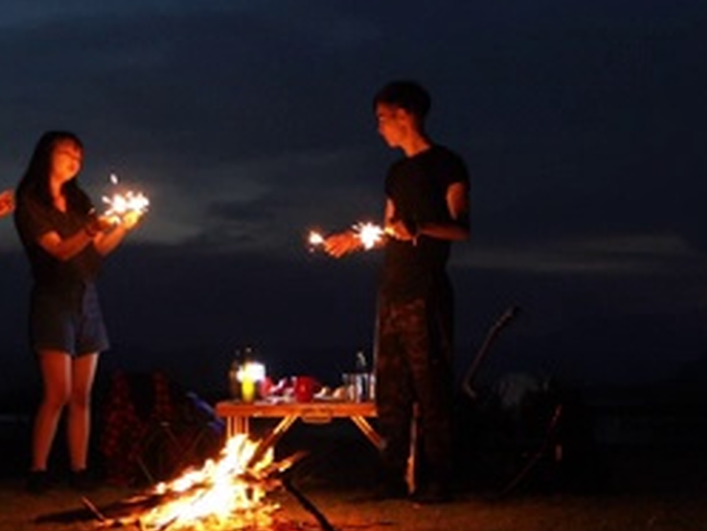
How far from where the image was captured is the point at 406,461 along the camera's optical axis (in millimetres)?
9896

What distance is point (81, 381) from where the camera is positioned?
10136 millimetres

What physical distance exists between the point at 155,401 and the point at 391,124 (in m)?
3.01

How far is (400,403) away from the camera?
9787 millimetres

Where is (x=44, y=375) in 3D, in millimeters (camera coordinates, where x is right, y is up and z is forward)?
(-1689, -600, 9926)

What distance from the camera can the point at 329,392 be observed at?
404 inches

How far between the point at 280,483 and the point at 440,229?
1.96 meters

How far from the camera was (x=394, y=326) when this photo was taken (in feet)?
31.8

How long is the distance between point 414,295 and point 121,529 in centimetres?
225

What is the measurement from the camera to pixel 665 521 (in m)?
8.94

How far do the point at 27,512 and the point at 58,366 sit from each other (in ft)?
3.51

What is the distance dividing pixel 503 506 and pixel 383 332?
111 cm

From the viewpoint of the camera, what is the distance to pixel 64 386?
9986 mm

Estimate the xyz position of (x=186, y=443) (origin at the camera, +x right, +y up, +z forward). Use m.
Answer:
(-1.04, -1.11, 11.41)

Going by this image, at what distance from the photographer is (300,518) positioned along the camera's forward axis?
8.57 meters

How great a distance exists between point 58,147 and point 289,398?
187cm

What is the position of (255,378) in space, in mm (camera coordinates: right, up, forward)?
(-527, -603, 9773)

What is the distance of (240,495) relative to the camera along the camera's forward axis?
8.38 metres
